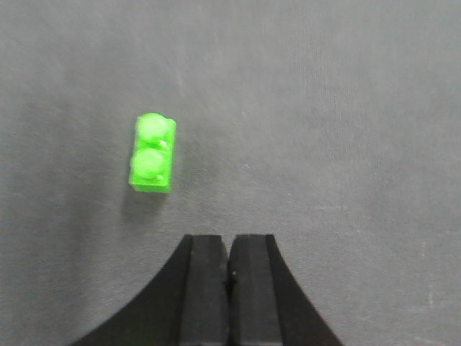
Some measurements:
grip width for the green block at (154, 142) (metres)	0.033
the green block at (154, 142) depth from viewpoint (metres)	0.298
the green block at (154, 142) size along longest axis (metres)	0.067
